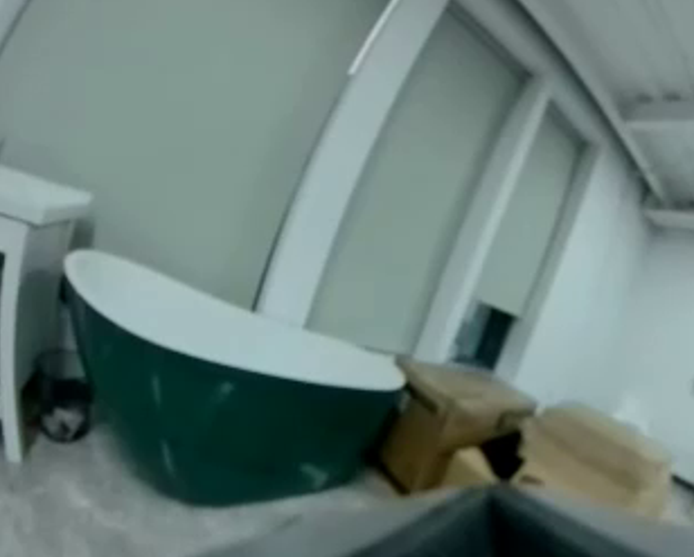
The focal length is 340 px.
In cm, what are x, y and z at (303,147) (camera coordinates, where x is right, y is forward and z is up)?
(-22.5, 165.5, 60.8)

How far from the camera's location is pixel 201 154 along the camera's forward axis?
1.51 metres

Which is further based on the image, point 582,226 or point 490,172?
point 582,226

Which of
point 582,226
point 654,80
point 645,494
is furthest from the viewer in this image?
point 582,226

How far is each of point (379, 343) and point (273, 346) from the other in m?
0.68

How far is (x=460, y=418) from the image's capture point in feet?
3.97

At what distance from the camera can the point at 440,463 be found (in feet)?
4.07

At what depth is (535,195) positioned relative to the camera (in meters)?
2.21

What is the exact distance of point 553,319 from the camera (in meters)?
2.26

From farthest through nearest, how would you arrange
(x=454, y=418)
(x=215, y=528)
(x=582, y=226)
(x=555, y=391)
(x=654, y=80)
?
(x=555, y=391) → (x=582, y=226) → (x=654, y=80) → (x=454, y=418) → (x=215, y=528)

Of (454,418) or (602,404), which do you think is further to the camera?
(602,404)

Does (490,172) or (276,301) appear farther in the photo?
(490,172)

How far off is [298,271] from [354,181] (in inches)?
19.19

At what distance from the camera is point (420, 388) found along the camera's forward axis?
1.35m

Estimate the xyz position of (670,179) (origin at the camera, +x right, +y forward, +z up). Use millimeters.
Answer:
(2956, 2237, 1114)

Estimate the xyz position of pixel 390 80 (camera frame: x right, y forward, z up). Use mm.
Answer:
(155, 1594, 970)

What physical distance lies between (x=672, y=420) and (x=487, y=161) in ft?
9.20

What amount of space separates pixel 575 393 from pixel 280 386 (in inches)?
115.78

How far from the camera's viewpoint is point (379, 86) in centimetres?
158.7

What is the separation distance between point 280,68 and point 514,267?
6.271ft

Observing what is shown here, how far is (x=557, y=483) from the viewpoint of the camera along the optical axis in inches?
34.09

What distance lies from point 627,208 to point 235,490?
137.58 inches

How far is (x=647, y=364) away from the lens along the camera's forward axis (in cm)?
226.5
